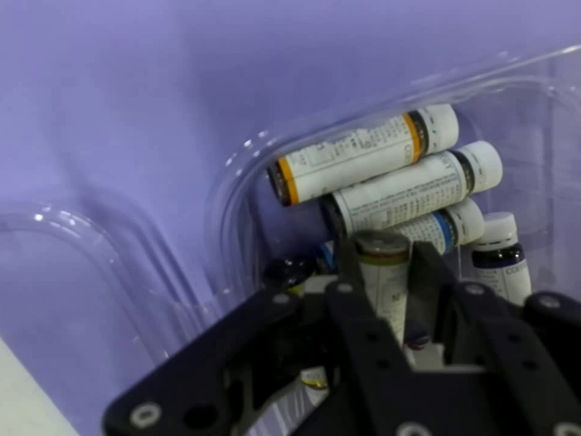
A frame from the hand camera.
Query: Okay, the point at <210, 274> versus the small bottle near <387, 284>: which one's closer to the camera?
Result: The small bottle near <387, 284>.
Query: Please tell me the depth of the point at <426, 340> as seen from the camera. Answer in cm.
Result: 23.7cm.
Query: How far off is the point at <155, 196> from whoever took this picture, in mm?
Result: 185mm.
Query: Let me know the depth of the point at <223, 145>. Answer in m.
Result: 0.183m.
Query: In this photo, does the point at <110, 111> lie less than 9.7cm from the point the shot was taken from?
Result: No.
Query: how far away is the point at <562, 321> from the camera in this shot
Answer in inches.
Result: 4.3in.
